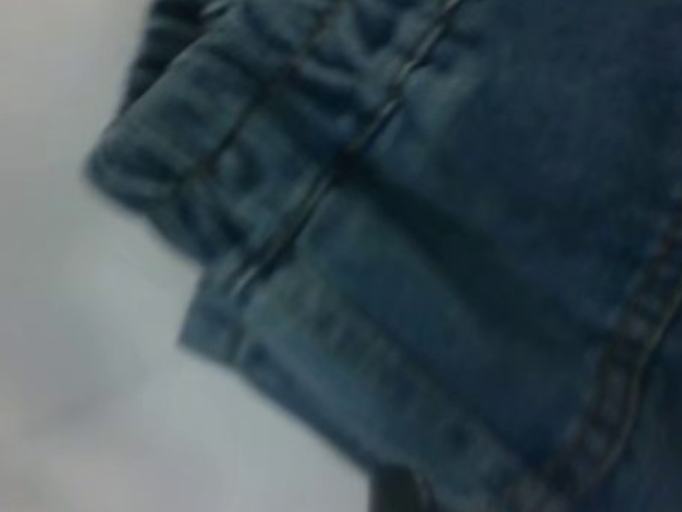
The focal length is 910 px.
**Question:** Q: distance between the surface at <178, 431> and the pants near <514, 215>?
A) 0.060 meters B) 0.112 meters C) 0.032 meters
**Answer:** B)

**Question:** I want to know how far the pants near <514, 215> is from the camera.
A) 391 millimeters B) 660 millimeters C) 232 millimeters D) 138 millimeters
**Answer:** C)

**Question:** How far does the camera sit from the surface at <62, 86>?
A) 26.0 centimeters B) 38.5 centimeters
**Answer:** A)

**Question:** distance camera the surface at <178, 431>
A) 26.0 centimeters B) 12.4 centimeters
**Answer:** A)

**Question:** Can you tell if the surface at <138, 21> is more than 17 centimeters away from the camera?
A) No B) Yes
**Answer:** B)

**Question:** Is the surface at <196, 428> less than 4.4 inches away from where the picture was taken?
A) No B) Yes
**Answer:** A)

